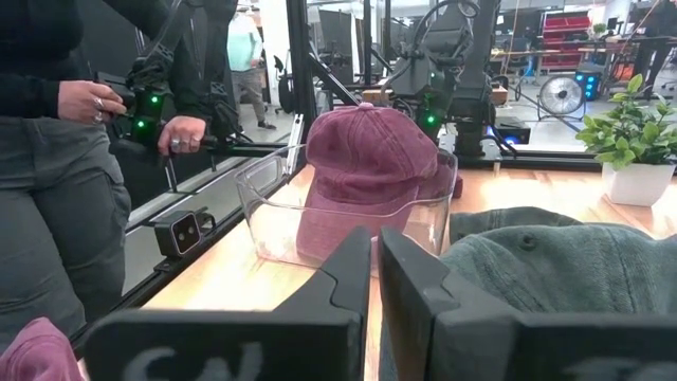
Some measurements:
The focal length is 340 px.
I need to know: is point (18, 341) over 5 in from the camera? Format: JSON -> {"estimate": true}
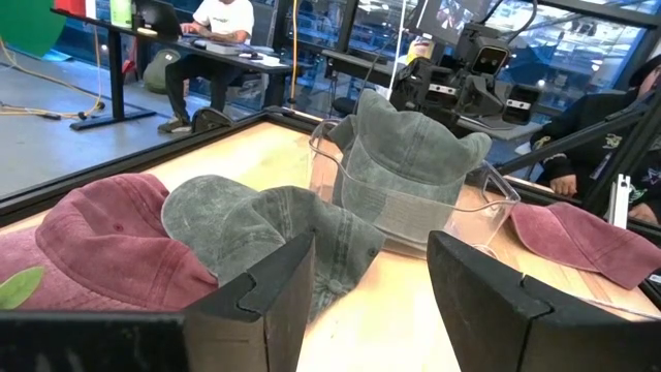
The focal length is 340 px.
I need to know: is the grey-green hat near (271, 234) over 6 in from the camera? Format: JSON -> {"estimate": true}
